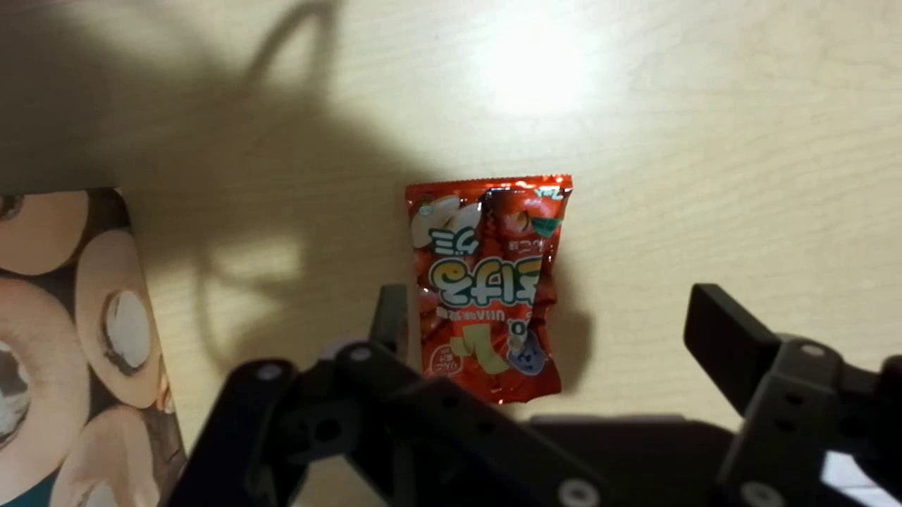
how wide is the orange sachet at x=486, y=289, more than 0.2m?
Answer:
no
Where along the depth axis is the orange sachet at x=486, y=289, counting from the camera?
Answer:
0.331m
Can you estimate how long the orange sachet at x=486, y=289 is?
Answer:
0.151m
